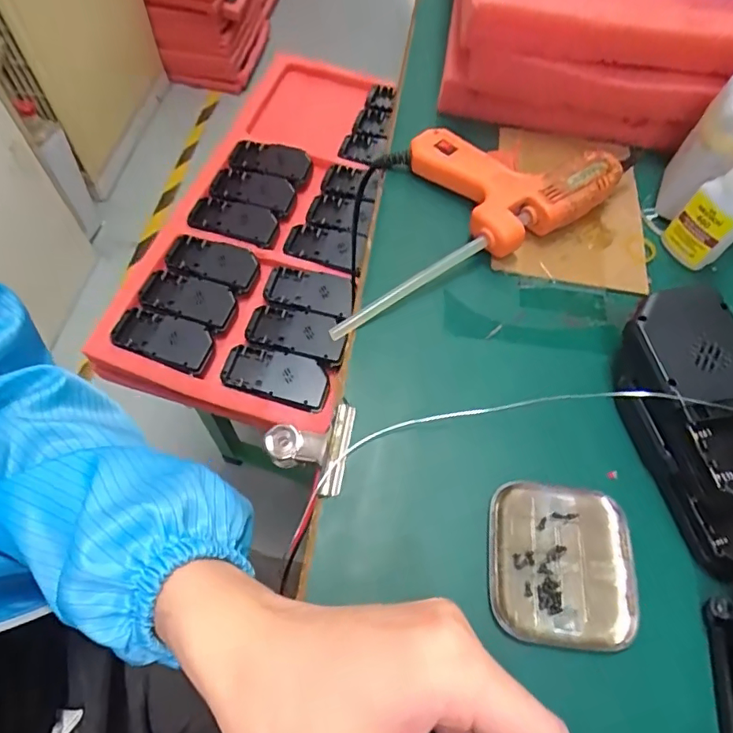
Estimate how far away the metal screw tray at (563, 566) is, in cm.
25.0
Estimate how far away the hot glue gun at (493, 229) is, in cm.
34.5
